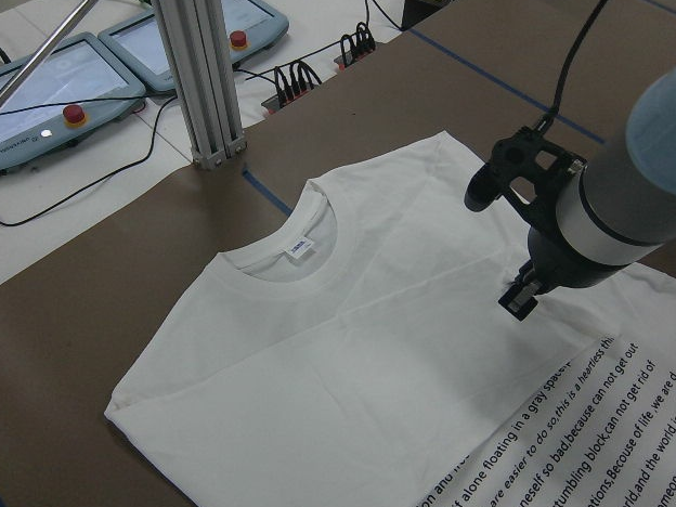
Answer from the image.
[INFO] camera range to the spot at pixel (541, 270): 16.2 inches.
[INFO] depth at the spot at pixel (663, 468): 18.1 inches.
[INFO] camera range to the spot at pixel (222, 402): 19.1 inches.
